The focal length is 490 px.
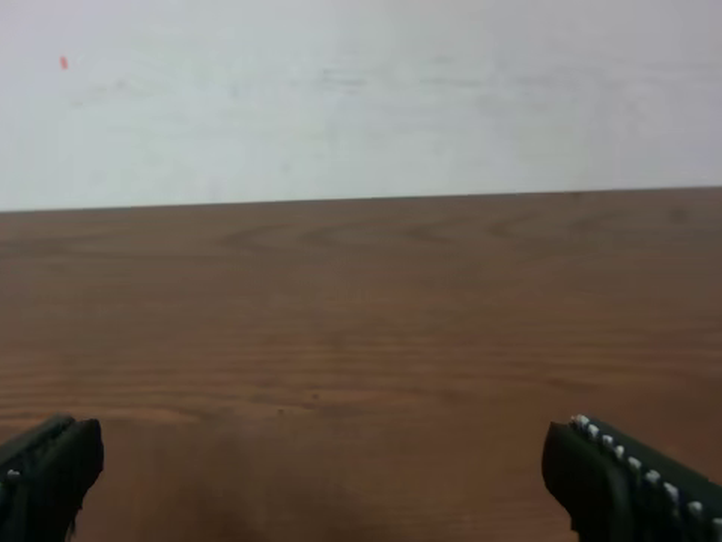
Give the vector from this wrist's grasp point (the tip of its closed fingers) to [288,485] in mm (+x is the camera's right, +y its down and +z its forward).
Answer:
(-33, 86, 174)

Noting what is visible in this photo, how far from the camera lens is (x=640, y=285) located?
1.542 ft

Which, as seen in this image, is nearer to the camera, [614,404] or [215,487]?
[215,487]

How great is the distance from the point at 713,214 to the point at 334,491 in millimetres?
596

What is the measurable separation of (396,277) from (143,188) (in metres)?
0.32

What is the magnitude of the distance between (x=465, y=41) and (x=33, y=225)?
521mm

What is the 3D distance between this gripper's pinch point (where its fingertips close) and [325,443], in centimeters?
21.4

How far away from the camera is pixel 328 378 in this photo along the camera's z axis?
0.34m

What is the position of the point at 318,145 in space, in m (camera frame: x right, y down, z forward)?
(-0.051, -0.147, 0.569)

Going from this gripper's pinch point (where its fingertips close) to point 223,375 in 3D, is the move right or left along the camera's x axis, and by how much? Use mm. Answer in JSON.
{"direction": "left", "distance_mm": 90}

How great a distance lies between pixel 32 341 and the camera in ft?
1.17

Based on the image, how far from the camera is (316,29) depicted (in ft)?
1.66

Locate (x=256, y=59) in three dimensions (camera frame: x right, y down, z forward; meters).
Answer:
(-0.111, -0.224, 0.511)

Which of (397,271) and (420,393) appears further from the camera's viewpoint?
(397,271)

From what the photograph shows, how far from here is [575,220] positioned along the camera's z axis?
1.933 feet

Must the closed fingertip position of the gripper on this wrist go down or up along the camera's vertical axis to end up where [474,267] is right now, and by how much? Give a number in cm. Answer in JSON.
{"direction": "up", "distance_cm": 3.7}

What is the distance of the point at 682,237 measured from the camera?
22.14 inches

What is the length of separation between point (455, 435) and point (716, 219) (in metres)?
0.50

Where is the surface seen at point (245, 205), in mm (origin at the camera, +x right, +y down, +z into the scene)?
(-140, -79, 584)

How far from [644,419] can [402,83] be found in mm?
405

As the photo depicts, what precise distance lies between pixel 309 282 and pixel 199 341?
0.383 ft

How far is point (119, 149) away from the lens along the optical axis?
52.9 cm

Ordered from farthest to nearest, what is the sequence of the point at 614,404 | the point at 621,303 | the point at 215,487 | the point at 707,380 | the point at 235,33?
the point at 235,33, the point at 621,303, the point at 707,380, the point at 614,404, the point at 215,487

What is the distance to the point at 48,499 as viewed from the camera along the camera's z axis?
0.258ft

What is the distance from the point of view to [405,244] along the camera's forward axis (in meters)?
0.52

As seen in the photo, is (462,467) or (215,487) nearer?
(215,487)

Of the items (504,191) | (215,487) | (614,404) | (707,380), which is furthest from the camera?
(504,191)
